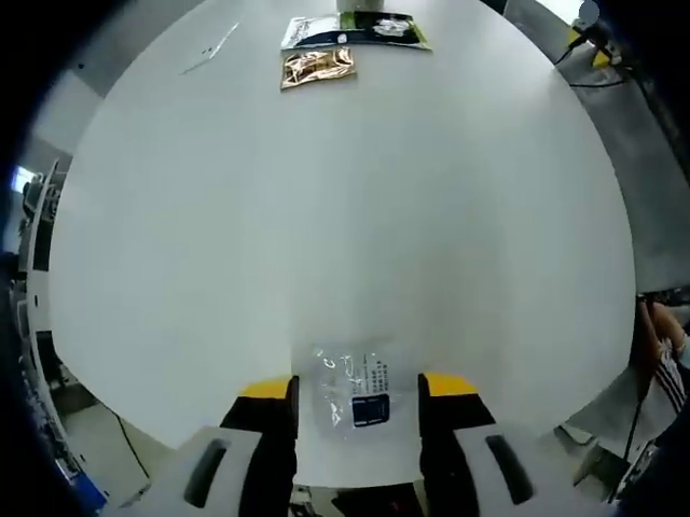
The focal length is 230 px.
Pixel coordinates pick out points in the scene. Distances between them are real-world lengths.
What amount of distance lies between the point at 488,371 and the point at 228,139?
0.785ft

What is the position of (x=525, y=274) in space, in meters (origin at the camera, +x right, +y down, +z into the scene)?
(0.114, 0.001, 0.121)

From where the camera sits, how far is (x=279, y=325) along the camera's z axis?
118 mm

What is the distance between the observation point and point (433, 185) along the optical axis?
0.124m

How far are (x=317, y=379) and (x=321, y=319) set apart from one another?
3.5cm

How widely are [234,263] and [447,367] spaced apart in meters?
0.139

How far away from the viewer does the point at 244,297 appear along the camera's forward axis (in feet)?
0.392

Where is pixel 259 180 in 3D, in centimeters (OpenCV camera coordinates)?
(-5.9, -5.7, 12.4)

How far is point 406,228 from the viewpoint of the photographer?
122 mm

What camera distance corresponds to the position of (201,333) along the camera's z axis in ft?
0.386

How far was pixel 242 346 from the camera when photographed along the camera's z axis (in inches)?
4.62

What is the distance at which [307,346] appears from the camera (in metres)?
0.118

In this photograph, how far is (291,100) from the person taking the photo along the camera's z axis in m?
0.129

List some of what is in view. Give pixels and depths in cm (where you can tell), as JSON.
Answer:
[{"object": "tabletop", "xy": [356, 205], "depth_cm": 12.3}, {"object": "clear sachet", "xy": [353, 386]}]

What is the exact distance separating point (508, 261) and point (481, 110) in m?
0.126
